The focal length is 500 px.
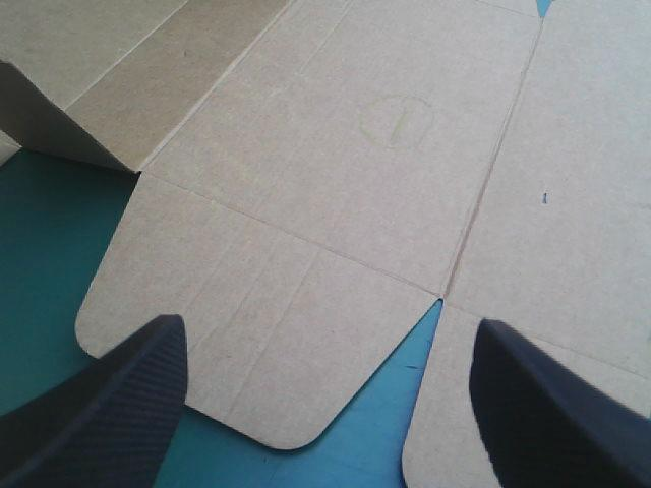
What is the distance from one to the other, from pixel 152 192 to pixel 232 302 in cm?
9.1

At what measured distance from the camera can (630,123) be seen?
0.32 m

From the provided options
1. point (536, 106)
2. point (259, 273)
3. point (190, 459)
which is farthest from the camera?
point (536, 106)

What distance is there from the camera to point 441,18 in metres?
0.39

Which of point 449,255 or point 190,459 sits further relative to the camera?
point 449,255

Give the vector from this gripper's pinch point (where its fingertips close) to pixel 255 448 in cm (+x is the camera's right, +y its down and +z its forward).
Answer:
(-3.0, 6.4, 9.0)

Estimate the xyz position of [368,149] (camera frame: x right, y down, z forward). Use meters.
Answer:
(0.028, -0.044, 0.313)

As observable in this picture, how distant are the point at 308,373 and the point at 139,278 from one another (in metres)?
0.10

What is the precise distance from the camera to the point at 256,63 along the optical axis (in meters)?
0.36

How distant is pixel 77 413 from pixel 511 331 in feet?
0.28

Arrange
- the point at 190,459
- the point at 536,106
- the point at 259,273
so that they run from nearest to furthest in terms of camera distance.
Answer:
the point at 190,459, the point at 259,273, the point at 536,106

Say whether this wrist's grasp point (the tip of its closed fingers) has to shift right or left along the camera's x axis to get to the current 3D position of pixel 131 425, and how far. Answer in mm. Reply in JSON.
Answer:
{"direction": "left", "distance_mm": 36}

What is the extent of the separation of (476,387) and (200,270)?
0.579 ft

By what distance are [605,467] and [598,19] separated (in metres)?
0.41

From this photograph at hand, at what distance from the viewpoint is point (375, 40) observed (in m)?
0.38

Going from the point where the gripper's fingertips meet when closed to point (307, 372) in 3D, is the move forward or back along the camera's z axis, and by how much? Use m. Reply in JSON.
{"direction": "forward", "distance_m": 0.108}

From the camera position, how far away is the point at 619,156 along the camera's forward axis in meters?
0.31

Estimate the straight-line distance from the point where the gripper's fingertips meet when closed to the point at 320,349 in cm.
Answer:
11.8

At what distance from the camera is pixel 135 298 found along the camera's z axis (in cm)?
25.5

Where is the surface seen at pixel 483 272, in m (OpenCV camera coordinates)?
(0.082, 0.027, 0.259)

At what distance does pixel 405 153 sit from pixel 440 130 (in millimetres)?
31

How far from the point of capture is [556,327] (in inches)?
9.47

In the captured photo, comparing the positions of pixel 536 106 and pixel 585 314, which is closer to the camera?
pixel 585 314

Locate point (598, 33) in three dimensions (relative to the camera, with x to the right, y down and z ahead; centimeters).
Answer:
(20.4, -14.0, 37.8)

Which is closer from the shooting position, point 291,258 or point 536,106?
point 291,258

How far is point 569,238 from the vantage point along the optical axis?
27.1 cm

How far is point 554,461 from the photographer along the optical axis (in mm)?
83
